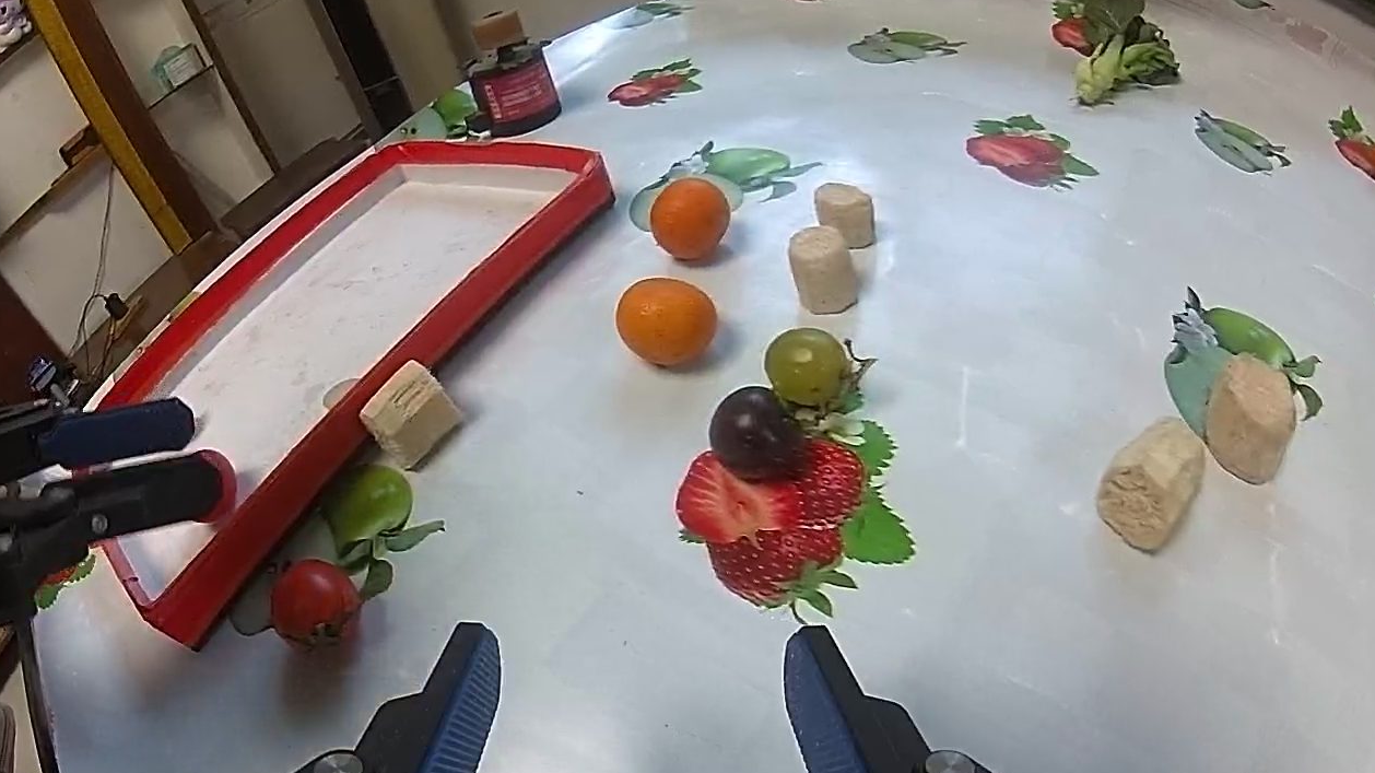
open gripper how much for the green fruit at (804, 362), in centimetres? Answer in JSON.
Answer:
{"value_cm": 2.8}
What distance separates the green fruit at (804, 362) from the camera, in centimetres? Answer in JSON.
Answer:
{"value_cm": 20.9}
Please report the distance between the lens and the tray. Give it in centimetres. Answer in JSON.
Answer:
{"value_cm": 36.0}
